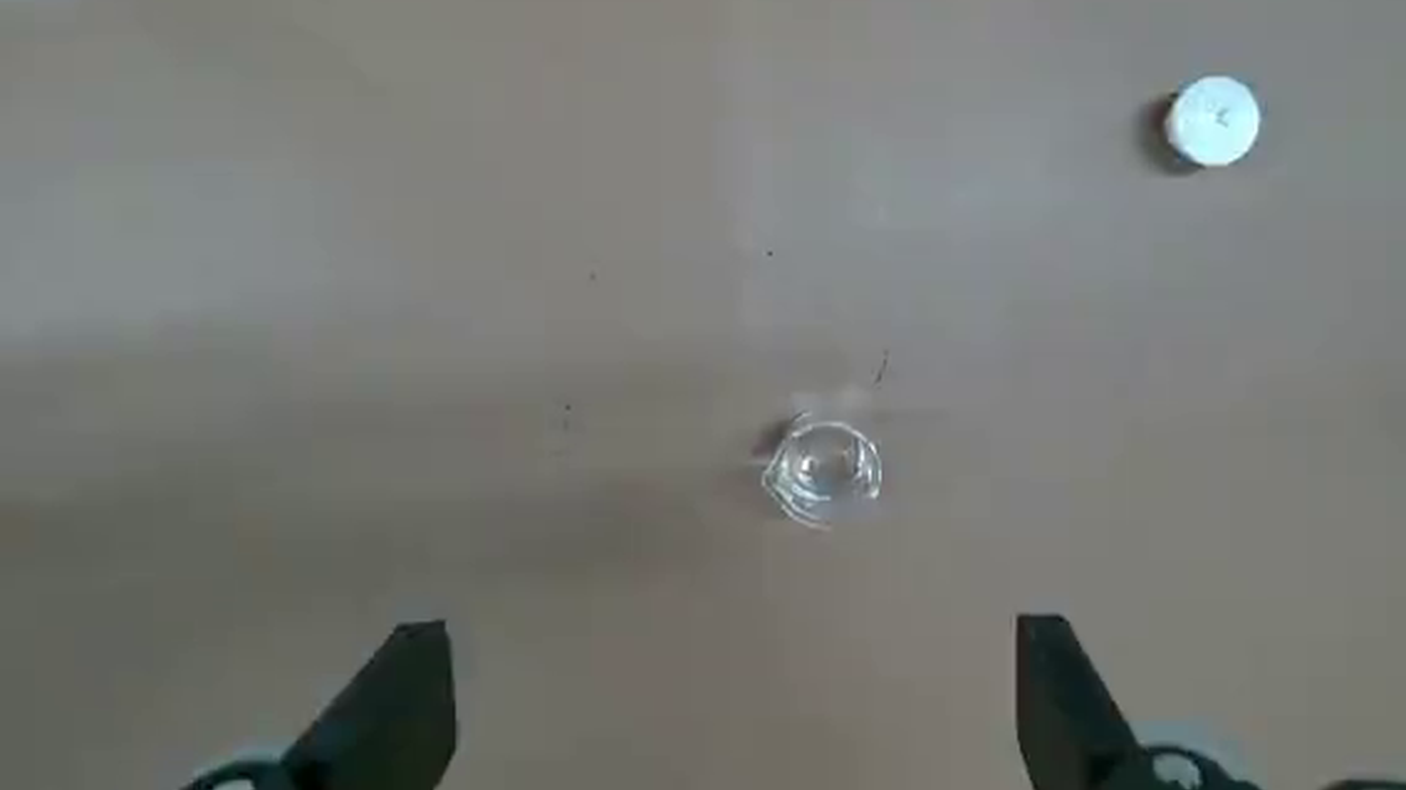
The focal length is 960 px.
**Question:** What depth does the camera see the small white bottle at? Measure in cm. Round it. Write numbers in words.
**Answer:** Fifty-six centimetres.

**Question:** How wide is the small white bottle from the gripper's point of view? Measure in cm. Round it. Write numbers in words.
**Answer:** Six centimetres.

